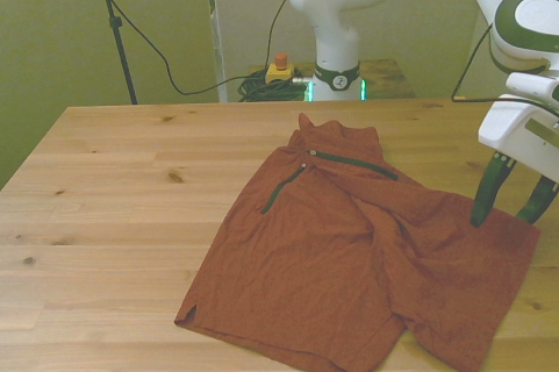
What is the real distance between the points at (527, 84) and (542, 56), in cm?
7.0
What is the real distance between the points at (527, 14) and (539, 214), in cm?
26.9
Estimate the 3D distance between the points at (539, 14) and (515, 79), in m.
0.09
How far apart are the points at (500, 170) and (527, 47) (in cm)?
16.3
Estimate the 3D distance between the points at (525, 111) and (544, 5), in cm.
14.2
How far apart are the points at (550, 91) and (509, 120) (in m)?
0.06
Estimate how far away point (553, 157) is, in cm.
58.9
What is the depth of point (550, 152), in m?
0.58
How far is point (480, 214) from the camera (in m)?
0.59
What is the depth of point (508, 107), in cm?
55.4
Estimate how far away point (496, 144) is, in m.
0.55
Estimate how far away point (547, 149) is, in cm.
58.1
